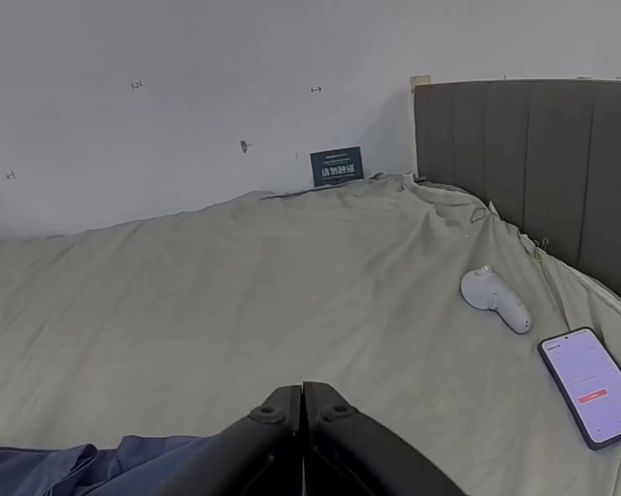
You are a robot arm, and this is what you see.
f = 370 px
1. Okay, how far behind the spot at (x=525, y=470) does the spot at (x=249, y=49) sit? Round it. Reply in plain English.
Relative to the spot at (x=525, y=470), the spot at (x=249, y=49) is further back by 84 cm.
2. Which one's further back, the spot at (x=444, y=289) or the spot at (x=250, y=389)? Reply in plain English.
When the spot at (x=444, y=289) and the spot at (x=250, y=389) are compared by camera distance, the farther is the spot at (x=444, y=289).
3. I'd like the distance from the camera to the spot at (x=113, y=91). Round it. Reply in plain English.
From the lens, the spot at (x=113, y=91) is about 109 cm away.
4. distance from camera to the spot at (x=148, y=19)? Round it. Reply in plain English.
The distance between the lens and the spot at (x=148, y=19) is 101 cm.
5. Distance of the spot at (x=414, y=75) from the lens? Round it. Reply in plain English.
Relative to the camera, the spot at (x=414, y=75) sits at a depth of 117 cm.
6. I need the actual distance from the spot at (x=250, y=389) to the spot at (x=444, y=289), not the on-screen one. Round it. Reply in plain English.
The distance separating the spot at (x=250, y=389) and the spot at (x=444, y=289) is roughly 31 cm.
